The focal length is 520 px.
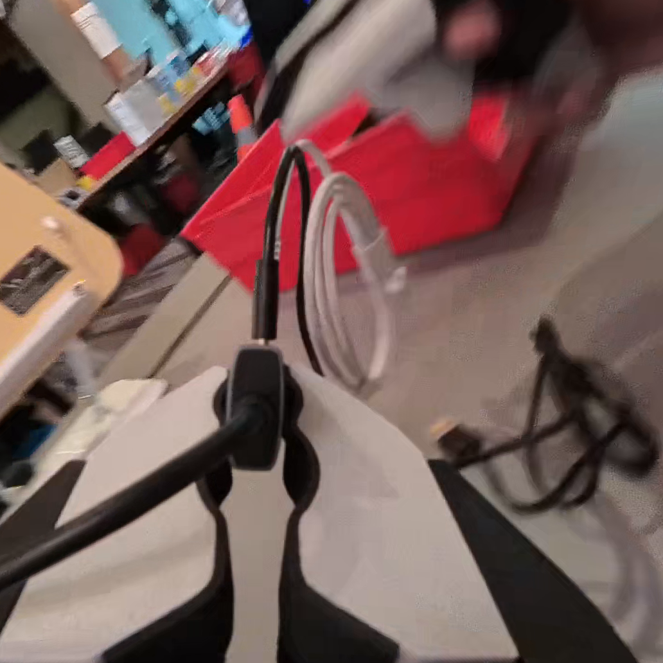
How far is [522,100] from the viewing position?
25.9cm

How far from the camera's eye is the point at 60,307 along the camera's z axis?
0.432 m

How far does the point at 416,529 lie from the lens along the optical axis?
79mm

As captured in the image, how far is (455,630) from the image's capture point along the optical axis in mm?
63

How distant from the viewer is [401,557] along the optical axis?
0.240 ft

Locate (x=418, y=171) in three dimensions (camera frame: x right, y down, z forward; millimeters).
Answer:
(54, -100, 379)

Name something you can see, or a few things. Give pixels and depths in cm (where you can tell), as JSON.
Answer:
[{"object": "black usb-c cable", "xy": [266, 278]}, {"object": "red bin", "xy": [381, 205]}, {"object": "small black hub", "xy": [251, 432], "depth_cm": 8.8}]

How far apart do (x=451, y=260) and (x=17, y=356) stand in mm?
347

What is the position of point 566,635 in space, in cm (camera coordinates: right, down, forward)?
(2.9, 3.9, 6.4)

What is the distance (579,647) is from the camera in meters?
0.063

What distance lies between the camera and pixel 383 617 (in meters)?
0.063

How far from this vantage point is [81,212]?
4.230 meters
